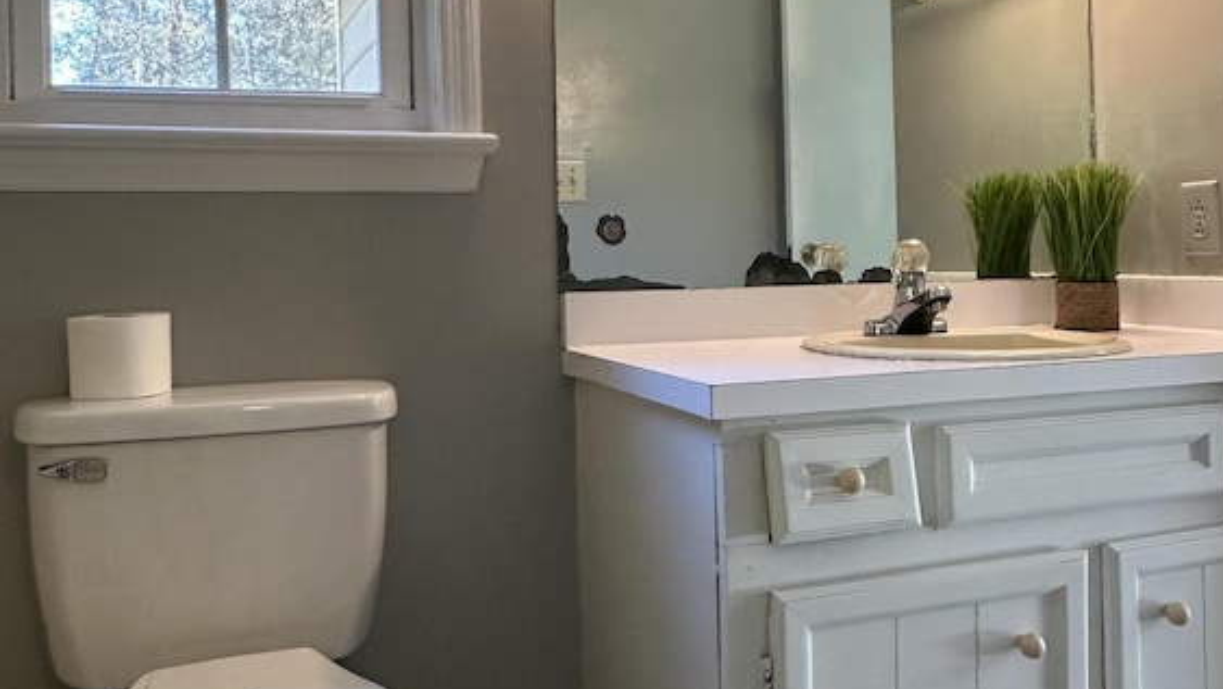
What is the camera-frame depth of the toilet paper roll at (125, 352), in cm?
145.2
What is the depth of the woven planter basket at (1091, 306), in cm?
193.7
